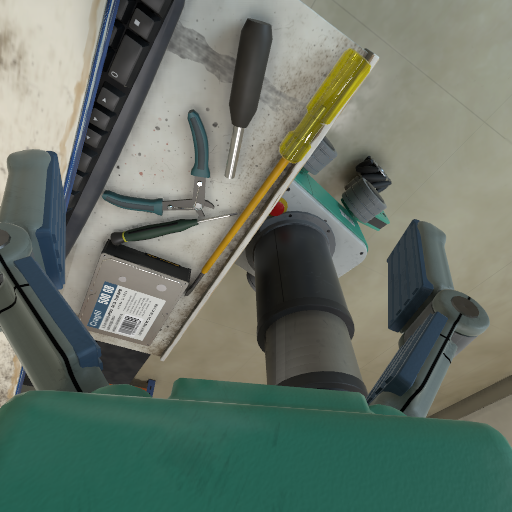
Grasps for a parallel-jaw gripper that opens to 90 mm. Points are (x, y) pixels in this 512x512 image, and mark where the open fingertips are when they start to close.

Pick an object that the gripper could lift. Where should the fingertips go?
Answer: [[215, 101], [268, 113]]

